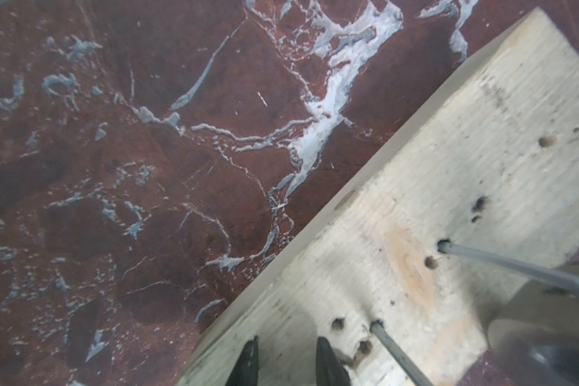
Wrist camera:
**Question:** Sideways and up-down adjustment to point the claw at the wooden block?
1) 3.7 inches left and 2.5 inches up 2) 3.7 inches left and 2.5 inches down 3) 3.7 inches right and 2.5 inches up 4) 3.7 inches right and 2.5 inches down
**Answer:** 3)

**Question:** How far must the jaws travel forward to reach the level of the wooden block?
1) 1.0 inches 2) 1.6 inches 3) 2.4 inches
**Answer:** 2)

